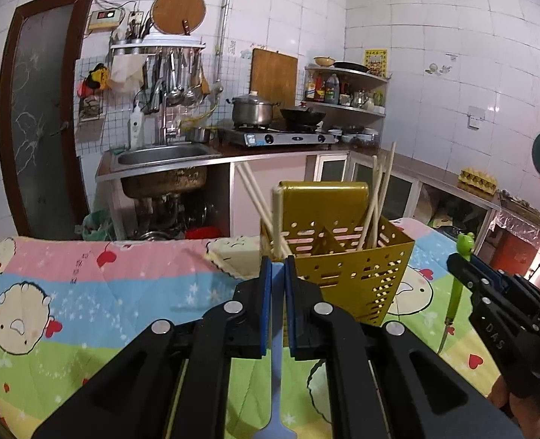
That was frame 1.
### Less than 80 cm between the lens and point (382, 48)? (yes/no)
No

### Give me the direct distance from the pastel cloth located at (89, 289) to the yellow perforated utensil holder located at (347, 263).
33.9 cm

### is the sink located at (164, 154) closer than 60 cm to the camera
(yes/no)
No

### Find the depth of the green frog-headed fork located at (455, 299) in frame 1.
15.1 cm

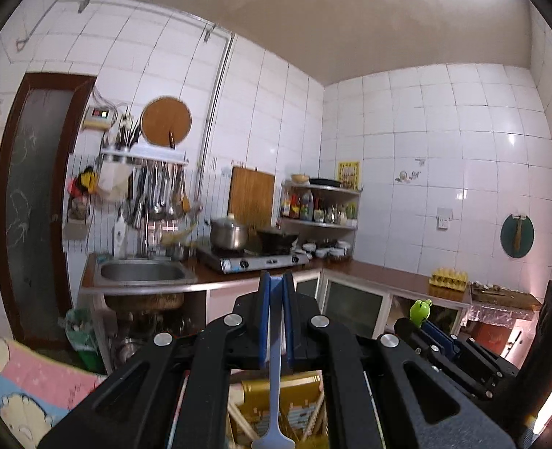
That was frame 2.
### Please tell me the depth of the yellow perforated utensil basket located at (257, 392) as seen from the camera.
21.7 cm

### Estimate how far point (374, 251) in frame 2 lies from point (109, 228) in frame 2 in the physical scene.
207.5 cm

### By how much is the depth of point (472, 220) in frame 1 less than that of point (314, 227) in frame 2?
125.0 cm

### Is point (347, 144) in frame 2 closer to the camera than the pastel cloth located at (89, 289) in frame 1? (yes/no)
No

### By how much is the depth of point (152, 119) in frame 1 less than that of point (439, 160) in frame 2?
26.2 cm

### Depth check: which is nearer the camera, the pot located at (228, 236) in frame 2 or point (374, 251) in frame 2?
The pot located at (228, 236) in frame 2

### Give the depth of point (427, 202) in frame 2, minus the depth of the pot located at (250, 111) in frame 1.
35.6 cm

